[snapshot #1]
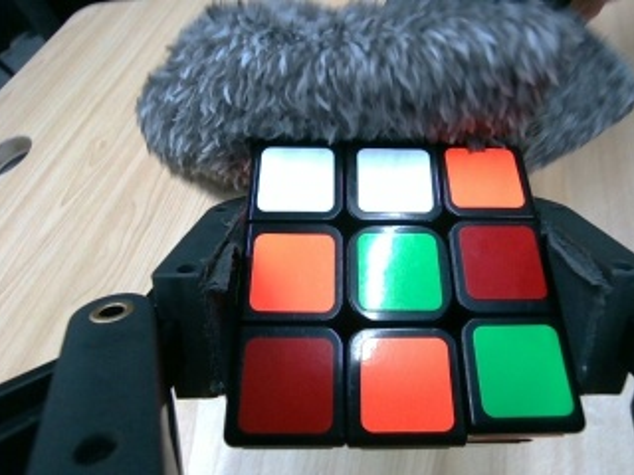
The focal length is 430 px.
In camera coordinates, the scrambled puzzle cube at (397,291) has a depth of 83 millimetres.
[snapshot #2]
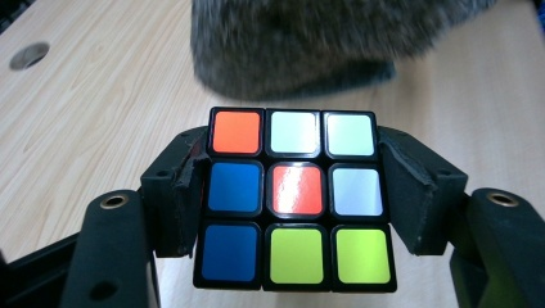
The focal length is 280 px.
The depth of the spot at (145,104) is 255 millimetres.
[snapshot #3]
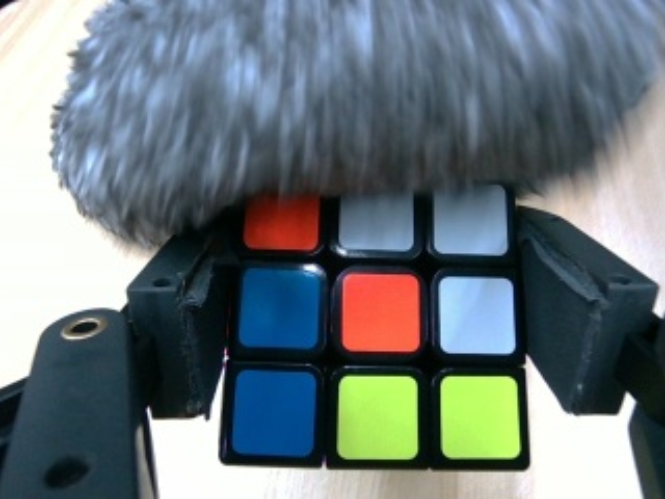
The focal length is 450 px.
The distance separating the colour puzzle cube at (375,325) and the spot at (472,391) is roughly 22 millimetres.
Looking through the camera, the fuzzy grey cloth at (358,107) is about 85 millimetres away.
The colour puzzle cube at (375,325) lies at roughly 88 millimetres from the camera.
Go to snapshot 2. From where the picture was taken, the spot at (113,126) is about 247 millimetres away.
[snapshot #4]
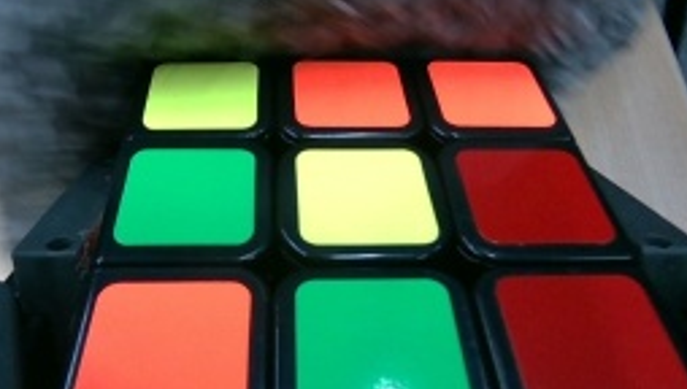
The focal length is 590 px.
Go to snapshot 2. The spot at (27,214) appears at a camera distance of 213 millimetres.
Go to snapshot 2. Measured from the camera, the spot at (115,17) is 347 millimetres away.
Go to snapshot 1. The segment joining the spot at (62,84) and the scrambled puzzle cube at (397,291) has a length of 474 millimetres.
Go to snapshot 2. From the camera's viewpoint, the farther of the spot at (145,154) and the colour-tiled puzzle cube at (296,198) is the spot at (145,154).
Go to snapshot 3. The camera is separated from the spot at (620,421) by 155 millimetres.
